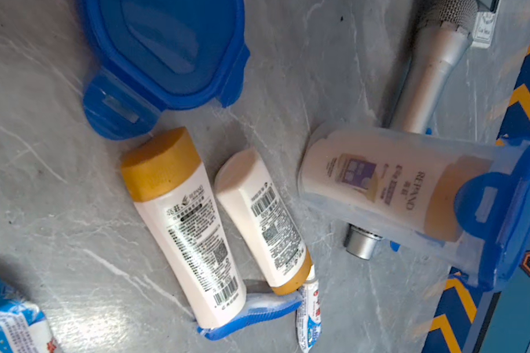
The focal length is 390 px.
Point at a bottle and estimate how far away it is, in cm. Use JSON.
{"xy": [161, 168], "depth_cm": 19.0}
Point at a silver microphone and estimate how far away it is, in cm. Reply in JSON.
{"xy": [443, 32], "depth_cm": 33.3}
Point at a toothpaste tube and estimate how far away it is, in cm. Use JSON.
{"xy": [14, 327], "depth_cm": 17.4}
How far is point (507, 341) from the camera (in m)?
0.702
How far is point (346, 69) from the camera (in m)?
0.308
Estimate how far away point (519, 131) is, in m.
0.690
